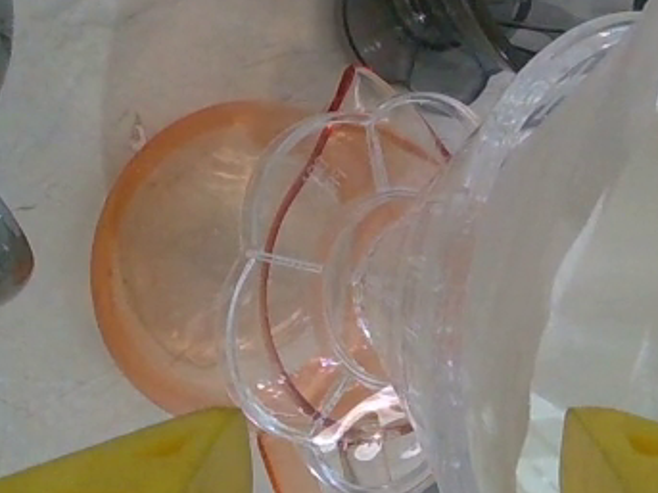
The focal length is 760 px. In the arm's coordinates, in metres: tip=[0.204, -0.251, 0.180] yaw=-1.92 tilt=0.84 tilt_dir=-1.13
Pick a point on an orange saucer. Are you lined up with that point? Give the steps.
Orange saucer: at (171, 263)
Spot straight below the gripper: (58, 329)
Error right in the image ≈ 0.033 m
Error up in the image ≈ 0.018 m
Image right, in the arm's axes = (cos(yaw), sin(yaw)) = (cos(-1.92), sin(-1.92)) = (-0.342, -0.940)
Image up, in the arm's axes = (-sin(yaw), cos(yaw)) = (0.940, -0.342)
Move = error right · image right + error up · image up = 0.033 · (-0.342, -0.940) + 0.018 · (0.940, -0.342) = (0.006, -0.037) m
New position = tip + move = (0.204, -0.251) + (0.006, -0.037) = (0.210, -0.288) m
Distance to move = √(0.006² + (-0.037)²) = 0.037 m
Lined up (within 0.02 m)? 0.037 ≥ 0.02, so no
